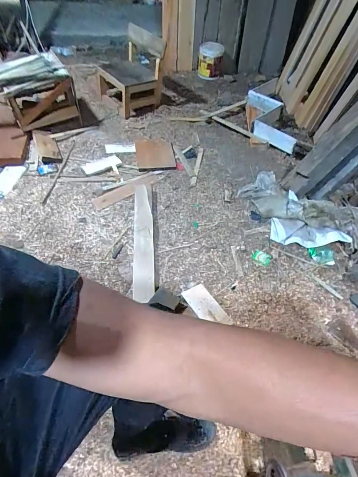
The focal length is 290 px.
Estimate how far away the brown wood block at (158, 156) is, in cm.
158.2
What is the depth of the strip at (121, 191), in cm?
143.4
